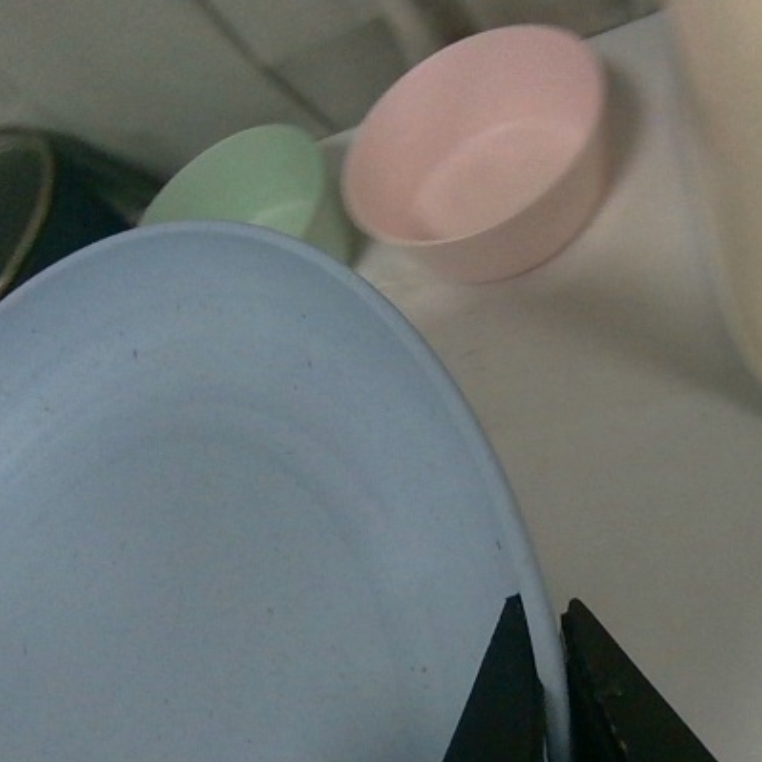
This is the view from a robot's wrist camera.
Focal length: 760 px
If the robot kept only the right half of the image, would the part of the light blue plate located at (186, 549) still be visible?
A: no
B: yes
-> A
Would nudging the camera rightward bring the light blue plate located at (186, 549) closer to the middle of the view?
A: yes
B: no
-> B
